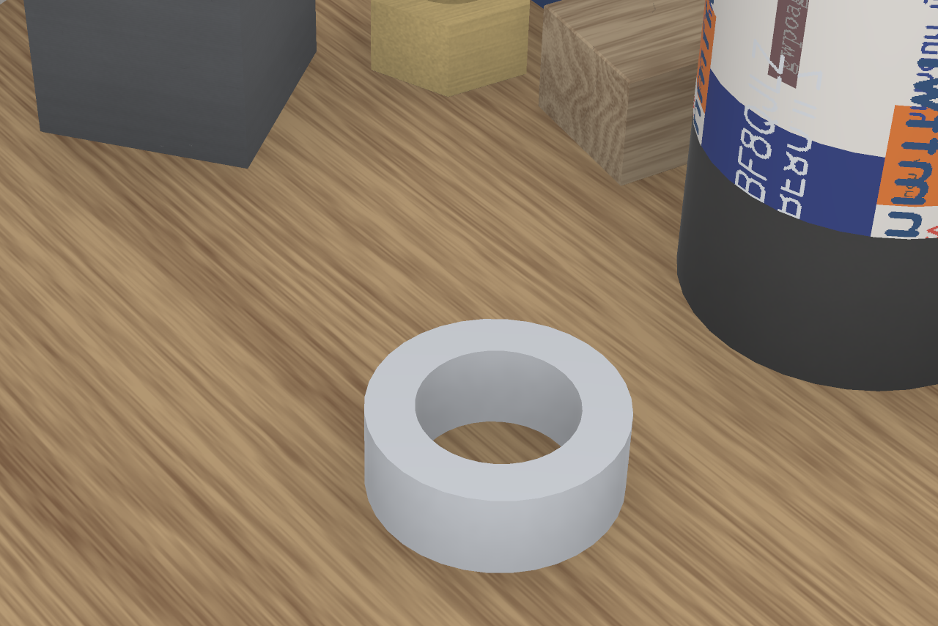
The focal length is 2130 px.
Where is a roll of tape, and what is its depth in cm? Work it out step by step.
Pixel: (490, 498)
Endpoints: (364, 446), (629, 446)
Span in the image = 629 - 364 = 265 px
True span ~ 5.0 cm
Depth = focal length * true span / span in the image = 2130 * 5.0 / 265 = 40.2 cm
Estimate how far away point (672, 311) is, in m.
0.458
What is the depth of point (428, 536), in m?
0.397
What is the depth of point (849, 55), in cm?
39.1
